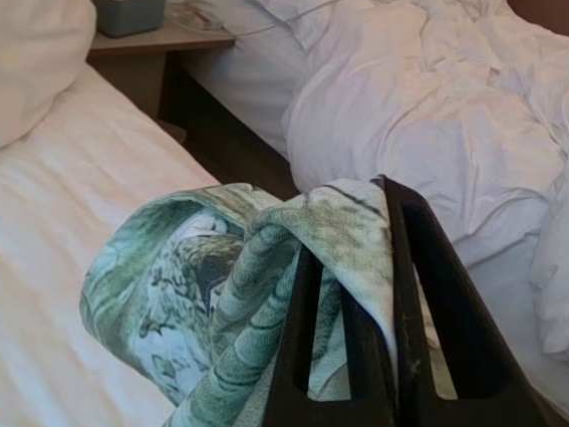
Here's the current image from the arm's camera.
What depth does the camera see the spot at 133,145 at? Answer in a sentence.
The depth is 967 millimetres.

Estimate the camera's range to the spot at 6,141. Answer in a sentence.
Its depth is about 874 millimetres.

Which is the far one, the spot at 542,280 or the spot at 202,7? Tell me briefly.
The spot at 202,7, I'd say.

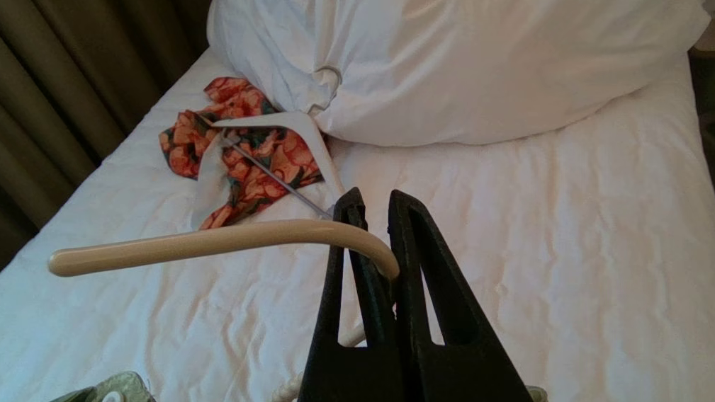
What depth does the camera see the spot at 240,16 at? Answer in a sentence.
The depth is 1028 millimetres.

Estimate the camera's range to the spot at 63,88. Answer in a sentence.
Its depth is about 1502 millimetres.

Which is the far one, the spot at 156,111 or the spot at 582,85? Tell me briefly.
The spot at 156,111, I'd say.

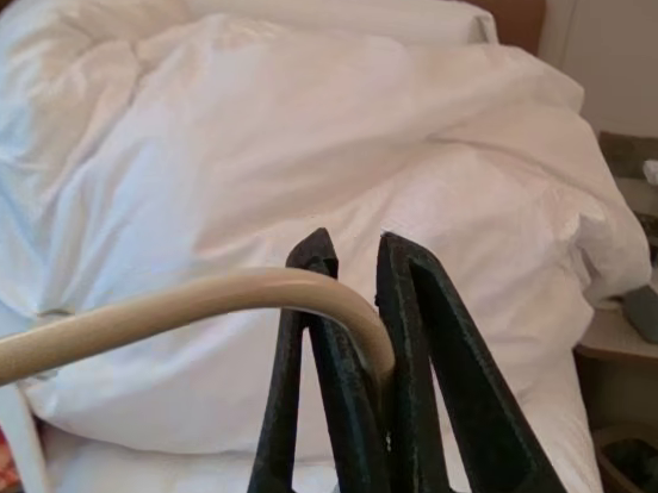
What depth does the camera see the spot at 557,180 at? Answer in a sentence.
The depth is 1054 millimetres.

Estimate the camera's range to the spot at 575,129. Answer in a sentence.
Its depth is about 1124 millimetres.

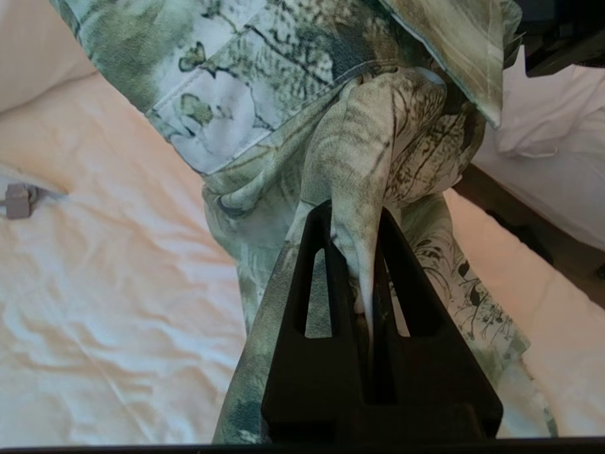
What depth does the camera see the spot at 28,143 at? Answer in a sentence.
The depth is 644 millimetres.

Estimate the camera's range to the grey clip at 20,200. Answer in a sentence.
Its depth is about 574 millimetres.

